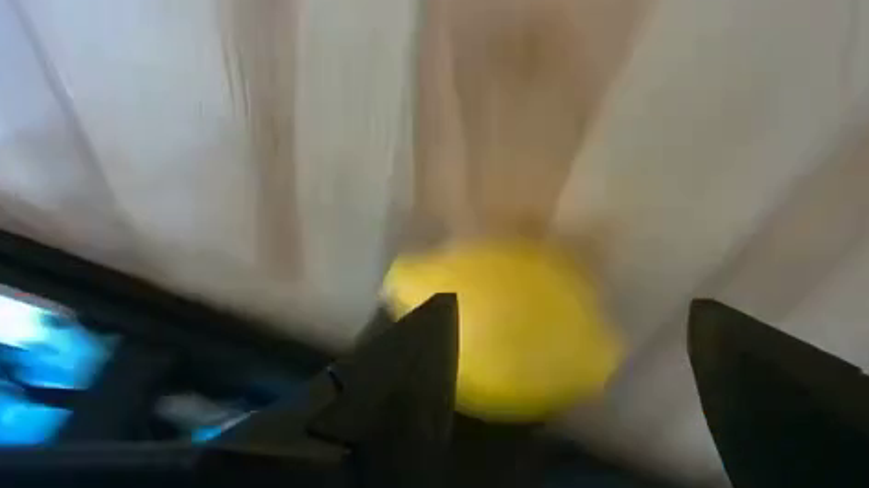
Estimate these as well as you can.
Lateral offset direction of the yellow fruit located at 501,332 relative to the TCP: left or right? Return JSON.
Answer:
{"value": "left"}
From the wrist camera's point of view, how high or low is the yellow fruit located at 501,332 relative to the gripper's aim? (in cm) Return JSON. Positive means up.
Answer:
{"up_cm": -2.0}
